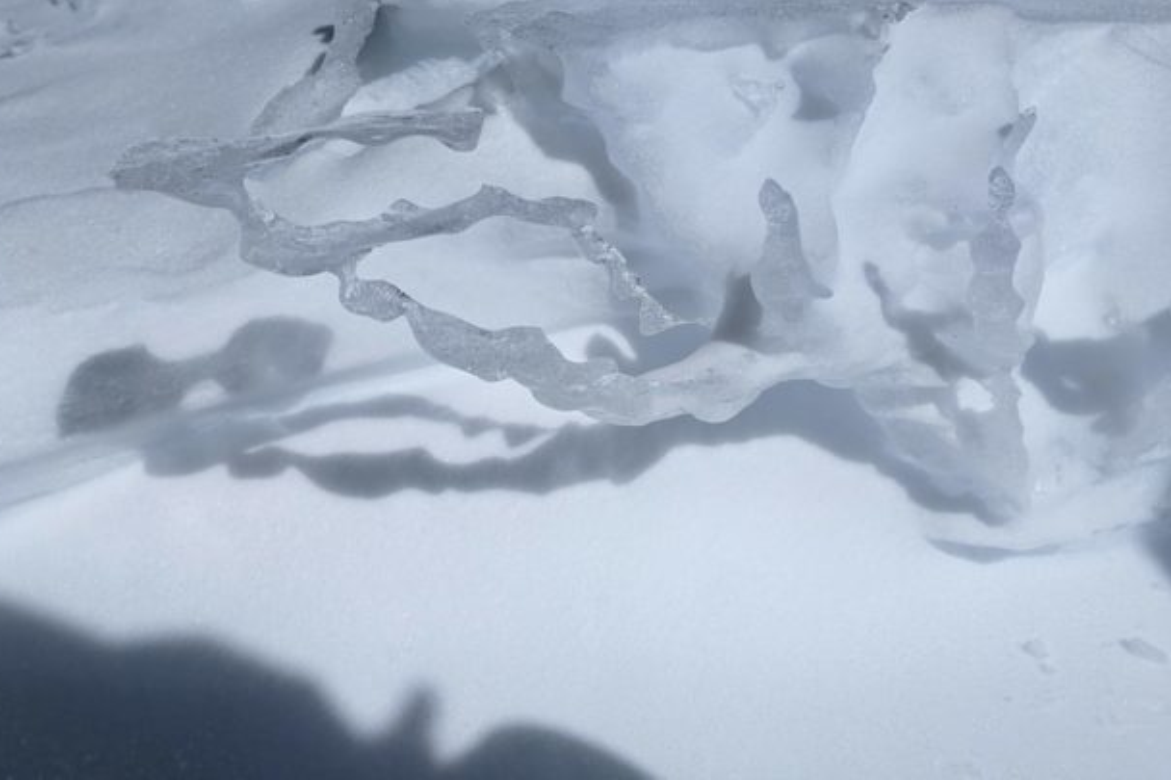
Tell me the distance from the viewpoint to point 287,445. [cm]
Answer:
95.4 cm.
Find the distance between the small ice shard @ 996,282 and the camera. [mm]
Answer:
917 mm.
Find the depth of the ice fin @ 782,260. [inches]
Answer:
36.7 in.
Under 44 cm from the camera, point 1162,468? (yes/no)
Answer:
No.
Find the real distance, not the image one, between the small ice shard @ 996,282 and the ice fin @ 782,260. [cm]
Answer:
9.0 cm.
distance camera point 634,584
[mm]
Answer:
908 mm.
